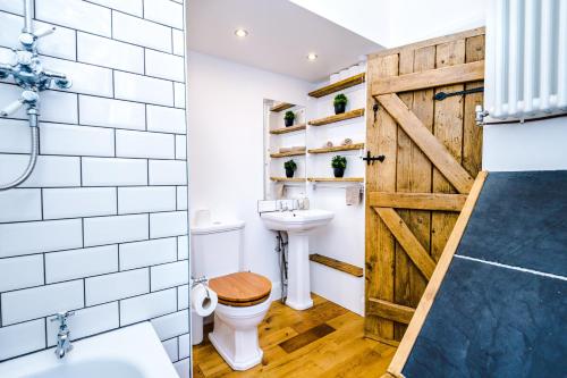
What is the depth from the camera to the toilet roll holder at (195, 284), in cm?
141.9
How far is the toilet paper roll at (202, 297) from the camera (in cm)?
140.6
